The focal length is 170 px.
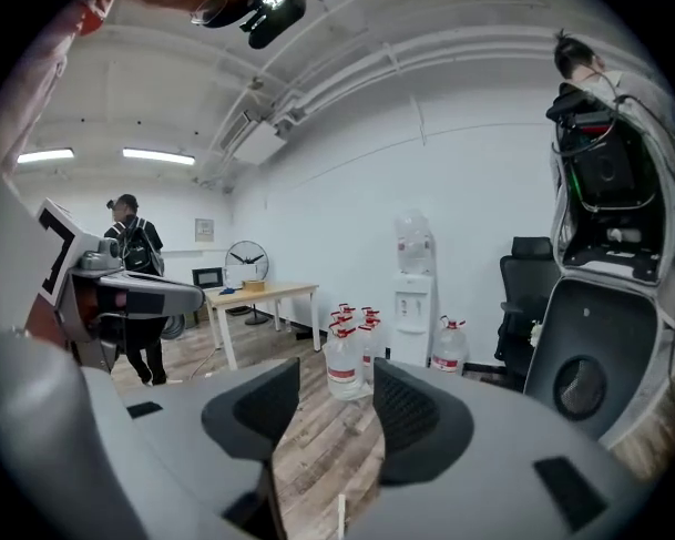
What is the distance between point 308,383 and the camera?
45.92 inches

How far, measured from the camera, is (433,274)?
1213mm

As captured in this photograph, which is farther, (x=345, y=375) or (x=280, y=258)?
(x=280, y=258)

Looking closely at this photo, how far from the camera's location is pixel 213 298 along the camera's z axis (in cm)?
109.2

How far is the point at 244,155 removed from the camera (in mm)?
2189

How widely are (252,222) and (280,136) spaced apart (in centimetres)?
165.1

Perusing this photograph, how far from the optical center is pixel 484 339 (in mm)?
1000

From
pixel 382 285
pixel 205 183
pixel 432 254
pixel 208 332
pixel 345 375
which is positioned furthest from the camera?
pixel 205 183

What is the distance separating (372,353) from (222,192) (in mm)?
4626

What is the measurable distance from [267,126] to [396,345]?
9.294 feet

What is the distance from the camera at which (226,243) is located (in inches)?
141.67

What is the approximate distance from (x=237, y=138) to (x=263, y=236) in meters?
1.593

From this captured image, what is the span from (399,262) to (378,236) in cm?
37.1

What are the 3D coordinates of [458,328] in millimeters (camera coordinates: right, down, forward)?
(879, 421, 1016)

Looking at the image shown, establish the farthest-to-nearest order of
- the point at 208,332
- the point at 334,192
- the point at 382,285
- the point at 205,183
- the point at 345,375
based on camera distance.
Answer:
the point at 205,183
the point at 208,332
the point at 334,192
the point at 382,285
the point at 345,375

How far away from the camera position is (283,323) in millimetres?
2549

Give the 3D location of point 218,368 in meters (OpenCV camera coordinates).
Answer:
(-1.145, 0.937, 1.260)

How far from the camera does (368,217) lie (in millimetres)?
1573

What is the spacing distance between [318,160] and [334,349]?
2.145 metres

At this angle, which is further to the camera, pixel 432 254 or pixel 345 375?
pixel 432 254

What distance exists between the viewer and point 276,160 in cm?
248.2

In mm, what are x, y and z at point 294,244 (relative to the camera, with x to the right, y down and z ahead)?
(-590, -350, 2235)
